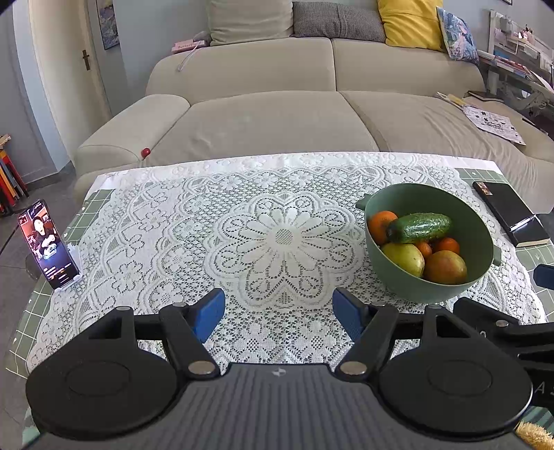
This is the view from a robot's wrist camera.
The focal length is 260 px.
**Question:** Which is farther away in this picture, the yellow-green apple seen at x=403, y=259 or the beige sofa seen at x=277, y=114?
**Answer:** It's the beige sofa.

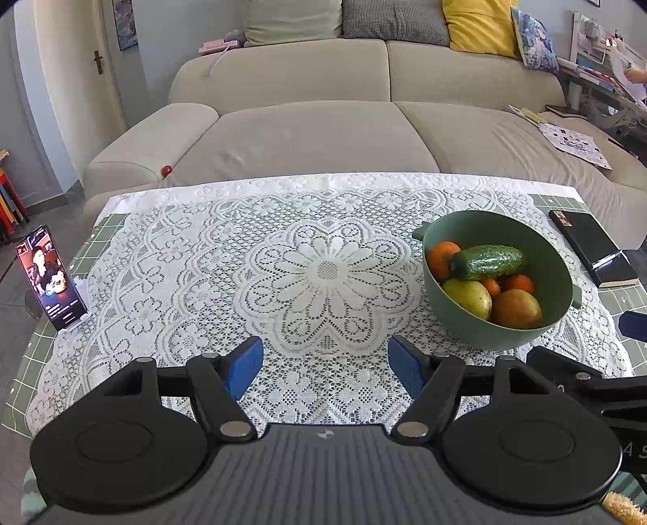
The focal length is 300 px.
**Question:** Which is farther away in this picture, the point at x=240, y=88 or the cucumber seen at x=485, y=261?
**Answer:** It's the point at x=240, y=88.

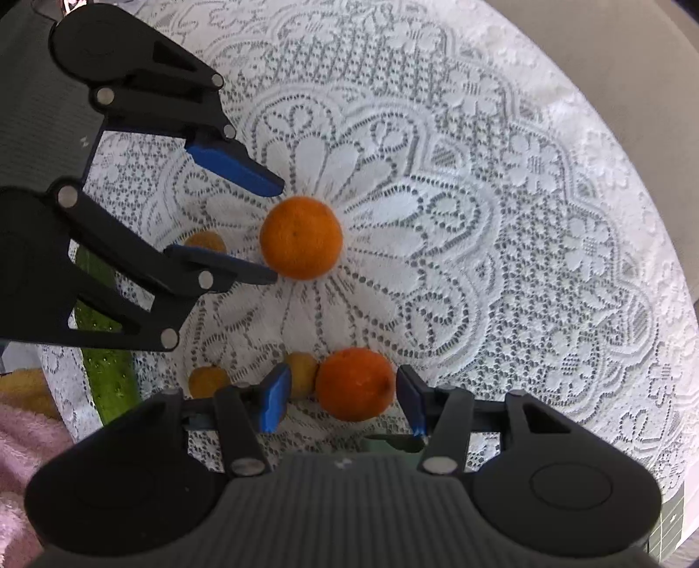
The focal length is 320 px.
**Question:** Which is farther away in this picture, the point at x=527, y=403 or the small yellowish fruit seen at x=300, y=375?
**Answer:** It's the small yellowish fruit seen at x=300, y=375.

